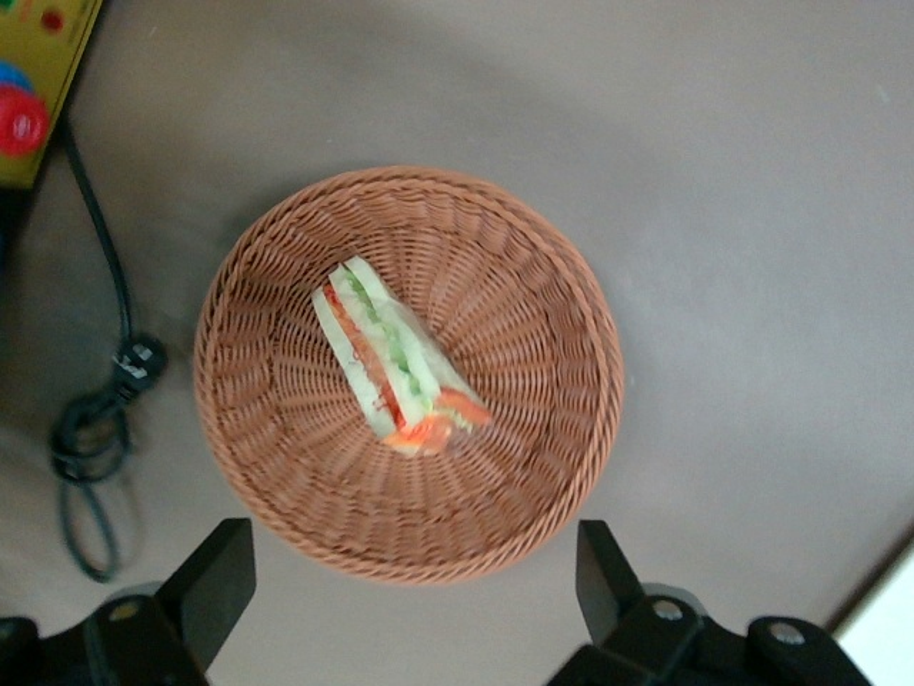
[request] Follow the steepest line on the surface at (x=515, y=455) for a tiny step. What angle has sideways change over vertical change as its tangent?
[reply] 83°
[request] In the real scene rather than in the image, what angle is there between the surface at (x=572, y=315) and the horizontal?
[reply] 64°
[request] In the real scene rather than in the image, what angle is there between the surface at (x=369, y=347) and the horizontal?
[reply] 51°
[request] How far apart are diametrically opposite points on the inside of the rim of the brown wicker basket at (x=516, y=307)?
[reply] 27.2 cm
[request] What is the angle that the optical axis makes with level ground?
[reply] 79°
